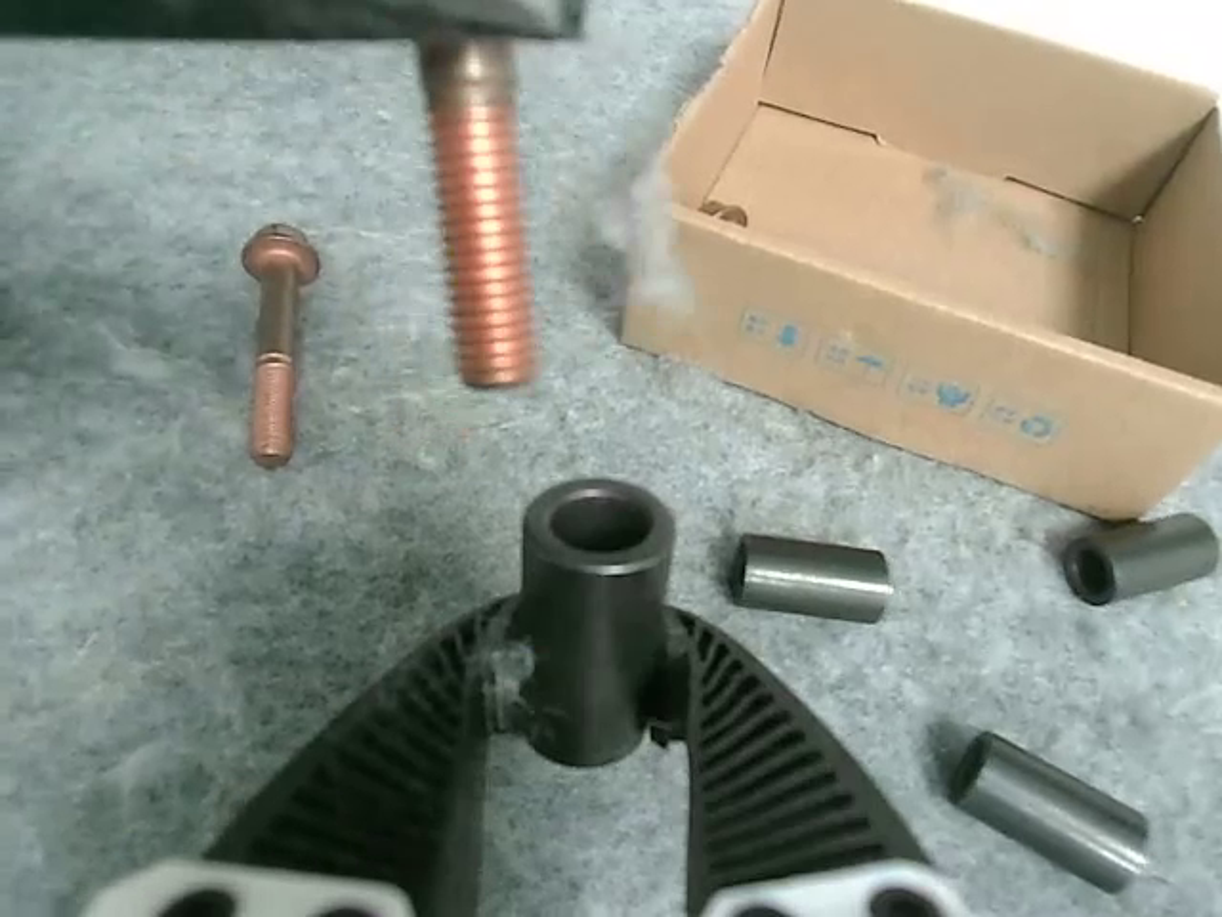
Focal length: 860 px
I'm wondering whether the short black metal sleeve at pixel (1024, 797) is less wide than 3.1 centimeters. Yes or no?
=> Yes.
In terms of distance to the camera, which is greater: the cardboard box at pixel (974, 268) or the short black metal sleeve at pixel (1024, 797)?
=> The cardboard box.
